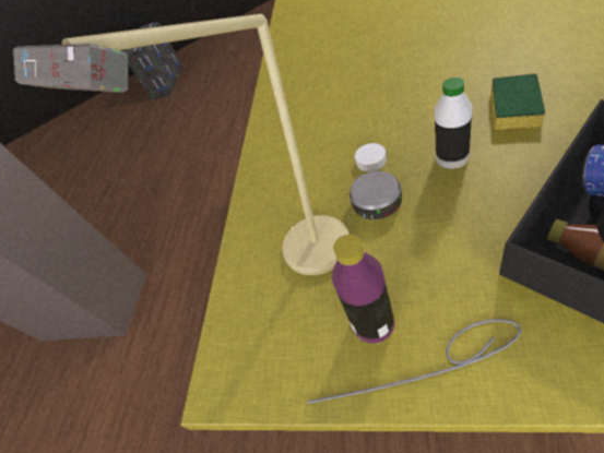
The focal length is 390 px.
The distance of the bottle at (x=452, y=124) from the can at (x=376, y=195) is about one hundred fifty-eight millimetres.
The distance between the lens and the cap at (x=370, y=157) is seven hundred eleven millimetres.
The can at (x=376, y=195) lies at roughly six hundred thirty-two millimetres from the camera.
In this image, the depth of the spot at pixel (x=560, y=126) is roughly six hundred fifty-nine millimetres.
The bottle at (x=452, y=124) appears at a camera distance of five hundred ninety-seven millimetres.
Out of the spot at pixel (x=566, y=200) and the spot at pixel (x=419, y=122), the one further from the camera is the spot at pixel (x=419, y=122).
Between the spot at pixel (x=129, y=383) and the spot at pixel (x=330, y=370), the one closer to the camera is the spot at pixel (x=330, y=370).
The spot at pixel (x=560, y=126) lies at a distance from the cap at (x=370, y=157) of about three hundred twenty millimetres.
